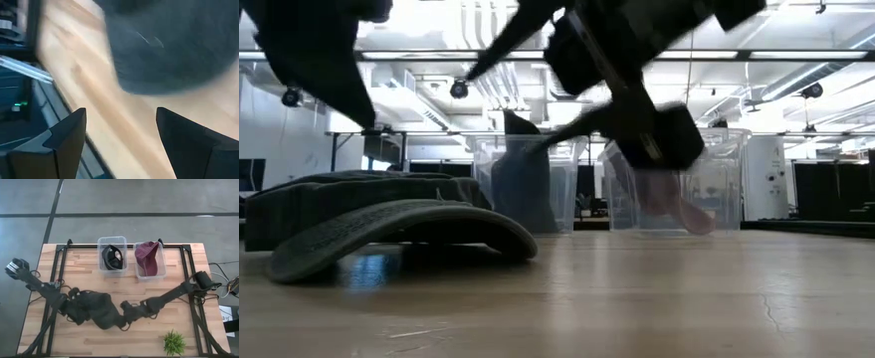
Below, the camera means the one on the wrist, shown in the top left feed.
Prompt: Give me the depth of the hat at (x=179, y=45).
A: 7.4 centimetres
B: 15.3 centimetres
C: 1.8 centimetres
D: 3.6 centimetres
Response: B

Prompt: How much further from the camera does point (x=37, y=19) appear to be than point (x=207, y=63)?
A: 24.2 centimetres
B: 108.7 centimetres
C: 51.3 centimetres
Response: A

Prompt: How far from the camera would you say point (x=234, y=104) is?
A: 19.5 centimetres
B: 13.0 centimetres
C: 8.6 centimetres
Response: B

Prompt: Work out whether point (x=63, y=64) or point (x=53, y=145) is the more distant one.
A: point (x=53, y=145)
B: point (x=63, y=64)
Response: B

